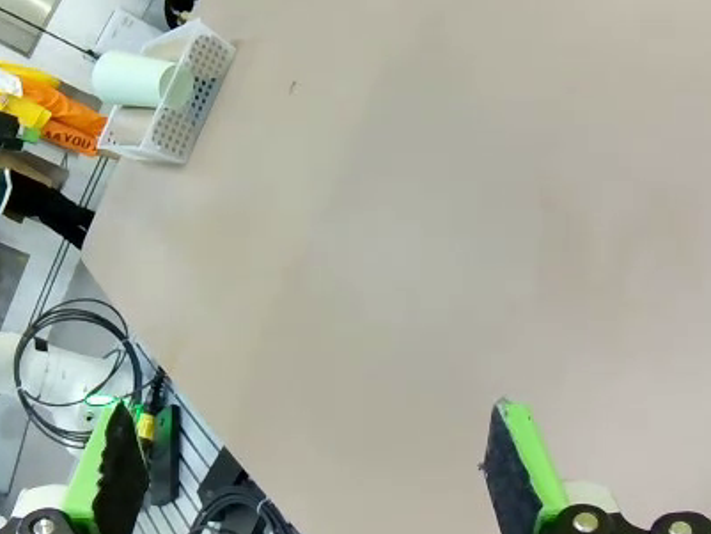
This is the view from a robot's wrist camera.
### Please tell me the depth of point (525, 162) as seen from the camera.
about 16.2 inches

### Point (137, 332) is how far from the camera?
about 31.6 inches

### Guess how far point (633, 476) is from the lens.
about 11.3 inches

